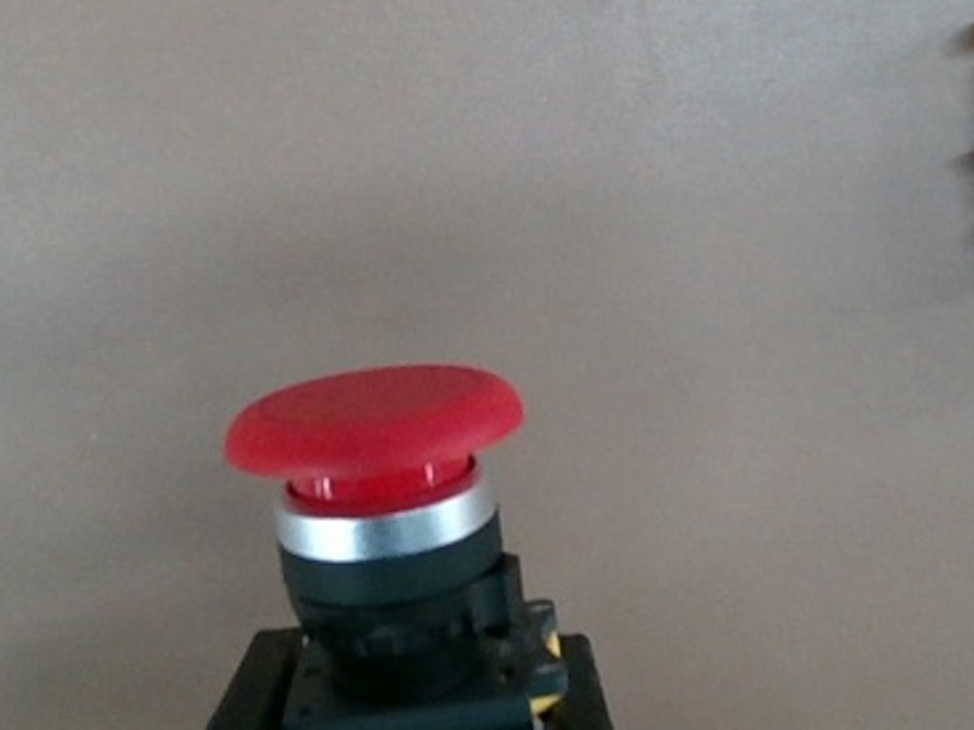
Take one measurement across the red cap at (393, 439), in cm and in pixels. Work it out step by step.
Actual span: about 3.7 cm
Edge pixels: (226, 452), (512, 431)
Apparent span = sqrt((512 - 226)^2 + (452 - 431)^2) = 287 px
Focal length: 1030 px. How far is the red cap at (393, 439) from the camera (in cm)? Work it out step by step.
Distance = focal length * actual span / apparent span = 1030 * 3.7 / 287 = 13.3 cm
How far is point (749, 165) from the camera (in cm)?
31.2
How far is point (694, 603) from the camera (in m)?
0.338
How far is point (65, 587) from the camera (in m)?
0.342
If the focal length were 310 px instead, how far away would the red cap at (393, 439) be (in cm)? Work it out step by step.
Distance = focal length * actual span / apparent span = 310 * 3.7 / 287 = 4.0 cm
